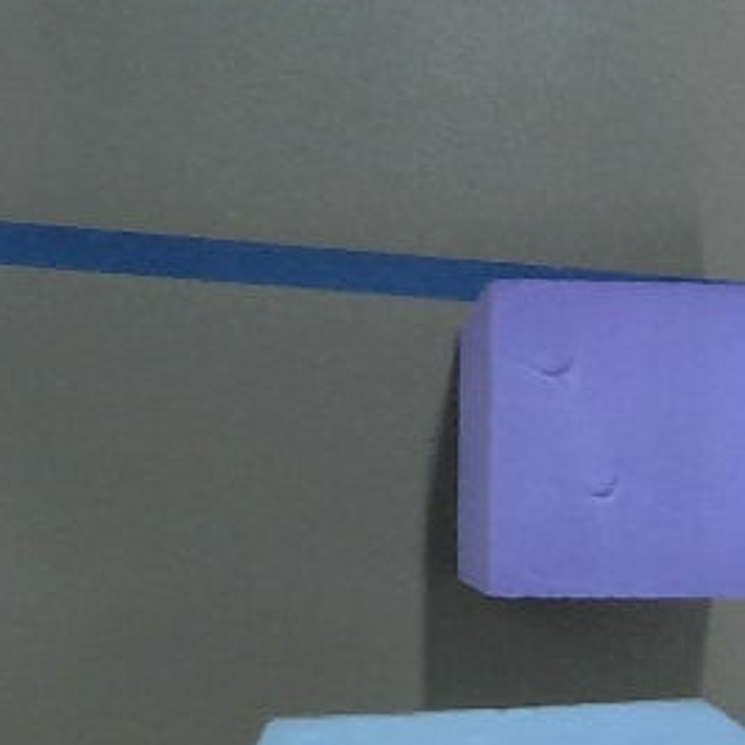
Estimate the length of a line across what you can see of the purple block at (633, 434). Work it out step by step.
Actual size ≈ 5.9 cm
Edge pixels: (633, 283), (633, 595)
Size in pixels = 595 - 283 = 312 px
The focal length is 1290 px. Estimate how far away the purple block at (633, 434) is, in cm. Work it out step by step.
Distance = focal length · actual size / size in pixels = 1290 · 5.9 / 312 = 24.4 cm
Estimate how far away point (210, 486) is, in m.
0.296
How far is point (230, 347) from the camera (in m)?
0.300
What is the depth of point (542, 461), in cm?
24.2
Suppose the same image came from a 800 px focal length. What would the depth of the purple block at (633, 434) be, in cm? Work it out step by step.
Distance = focal length · actual size / size in pixels = 800 · 5.9 / 312 = 15.1 cm
